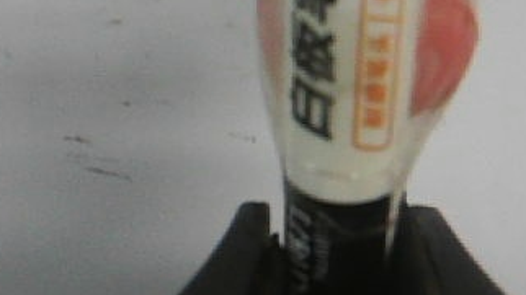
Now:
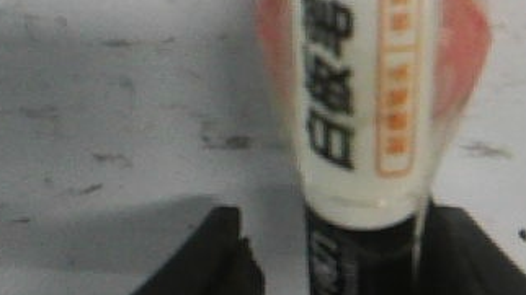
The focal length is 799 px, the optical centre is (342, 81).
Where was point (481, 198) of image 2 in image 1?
hidden
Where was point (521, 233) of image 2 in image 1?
hidden
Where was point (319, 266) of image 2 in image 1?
on the gripper
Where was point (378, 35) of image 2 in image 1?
moved
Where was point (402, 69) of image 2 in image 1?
moved
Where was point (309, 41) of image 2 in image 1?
moved
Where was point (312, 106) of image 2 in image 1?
moved
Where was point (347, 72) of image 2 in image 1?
moved
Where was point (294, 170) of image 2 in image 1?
out of view
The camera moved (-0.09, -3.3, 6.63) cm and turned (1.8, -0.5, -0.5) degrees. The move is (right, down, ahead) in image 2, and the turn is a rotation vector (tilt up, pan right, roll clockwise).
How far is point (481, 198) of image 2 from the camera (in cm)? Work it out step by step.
Match in image 1: hidden, so can't triangulate
Estimated depth ≈ 13.3 cm
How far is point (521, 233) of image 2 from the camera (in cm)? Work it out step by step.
Match in image 1: hidden, so can't triangulate
Estimated depth ≈ 13.9 cm
